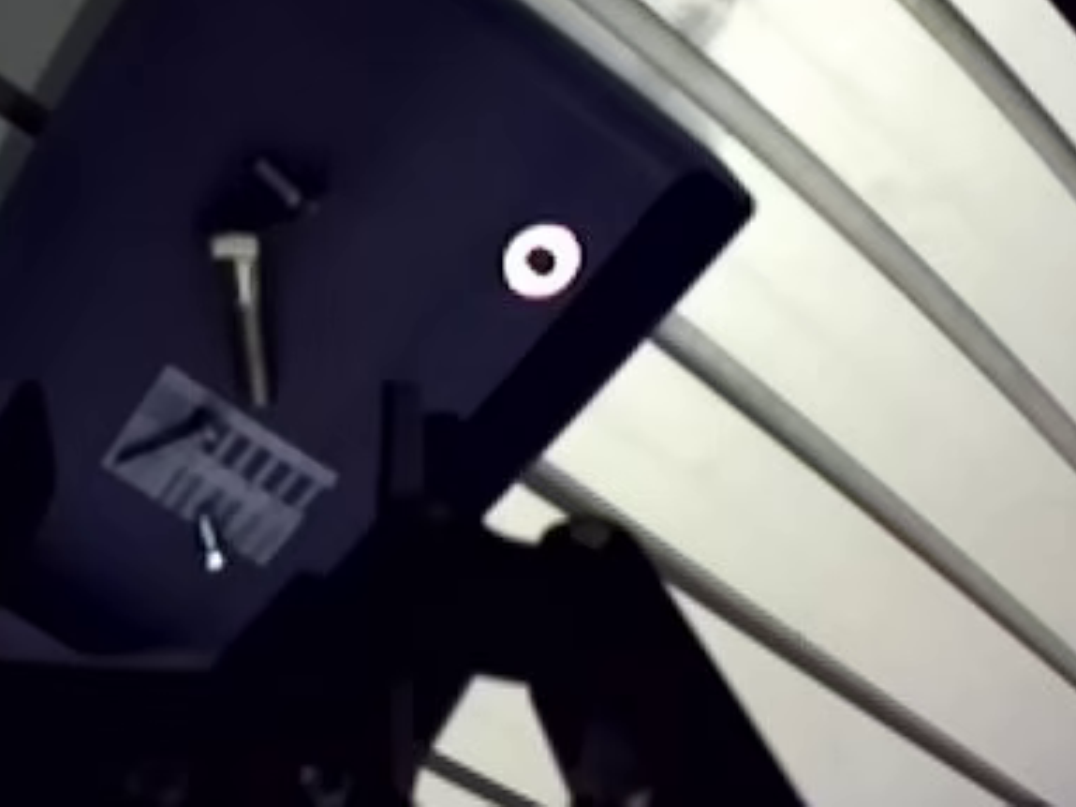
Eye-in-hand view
From the image, the width of the small white washer is estimated at 1.7 centimetres.
The z-distance from the camera to the small white washer is 24.1 centimetres.
